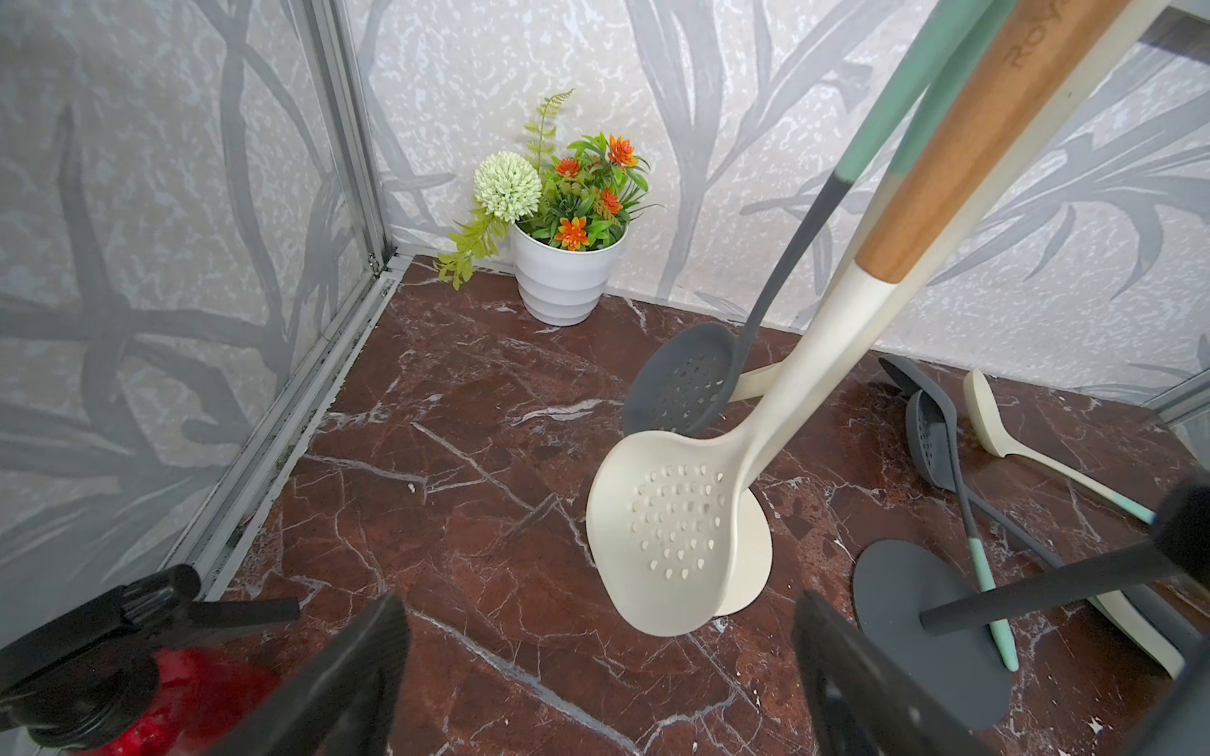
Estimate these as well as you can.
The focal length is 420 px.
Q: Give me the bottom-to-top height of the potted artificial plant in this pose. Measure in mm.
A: ~190 millimeters
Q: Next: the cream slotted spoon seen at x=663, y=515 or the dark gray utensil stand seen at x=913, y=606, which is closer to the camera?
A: the cream slotted spoon
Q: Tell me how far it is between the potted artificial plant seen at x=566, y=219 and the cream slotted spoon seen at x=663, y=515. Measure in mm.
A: ~283 millimeters
